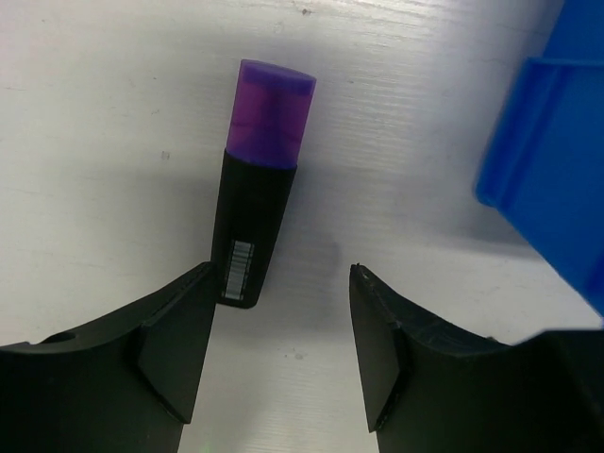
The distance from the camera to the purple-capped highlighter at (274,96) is 124 mm.
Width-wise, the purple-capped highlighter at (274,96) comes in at 26 mm.
